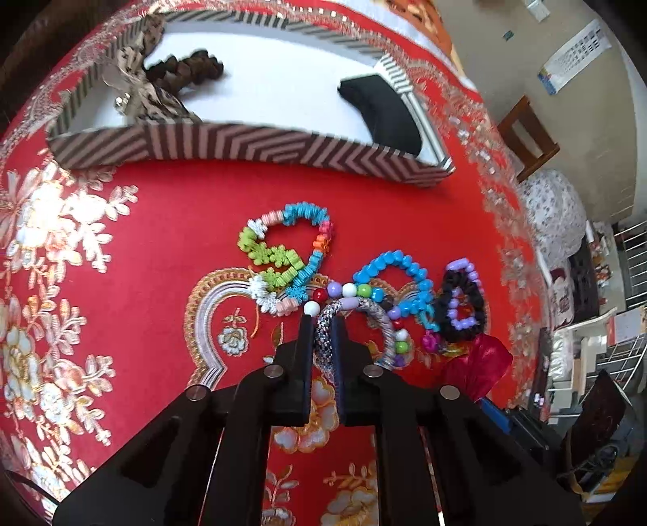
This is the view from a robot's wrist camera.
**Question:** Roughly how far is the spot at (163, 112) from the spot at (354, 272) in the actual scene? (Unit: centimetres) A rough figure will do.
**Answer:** 17 cm

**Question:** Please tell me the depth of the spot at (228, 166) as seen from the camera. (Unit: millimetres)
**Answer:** 150 mm

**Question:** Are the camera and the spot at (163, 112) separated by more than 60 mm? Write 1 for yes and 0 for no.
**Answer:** 1

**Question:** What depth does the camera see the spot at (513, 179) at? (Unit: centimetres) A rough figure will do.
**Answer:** 39 cm

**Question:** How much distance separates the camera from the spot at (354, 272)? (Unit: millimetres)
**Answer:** 168 mm

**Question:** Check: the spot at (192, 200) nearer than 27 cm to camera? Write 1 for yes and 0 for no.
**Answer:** 1

